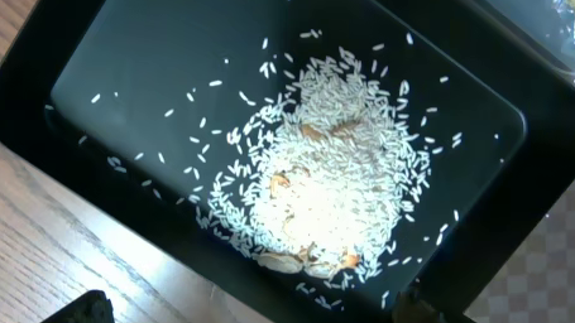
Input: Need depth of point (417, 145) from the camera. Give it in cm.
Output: 25.3 centimetres
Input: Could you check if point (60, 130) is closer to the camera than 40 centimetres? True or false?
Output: true
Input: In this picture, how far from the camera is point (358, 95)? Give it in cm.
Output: 24.5 centimetres
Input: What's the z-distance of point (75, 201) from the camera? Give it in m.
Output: 0.242 metres
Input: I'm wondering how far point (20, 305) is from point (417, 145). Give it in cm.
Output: 27.0 centimetres
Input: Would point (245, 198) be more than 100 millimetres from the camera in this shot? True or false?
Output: true
